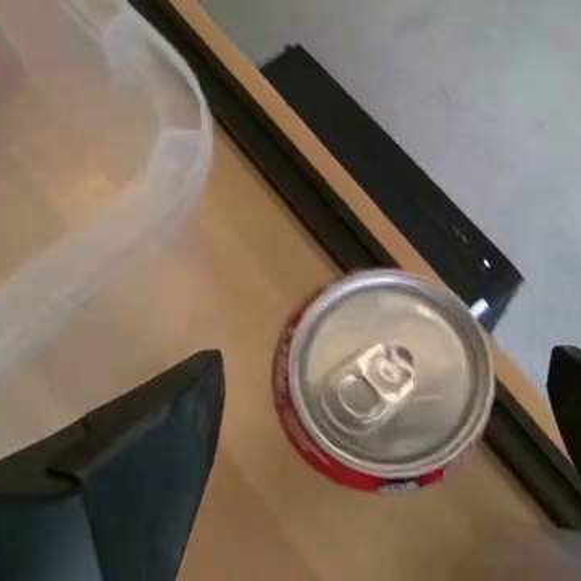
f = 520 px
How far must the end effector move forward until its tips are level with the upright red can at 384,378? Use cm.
3.1
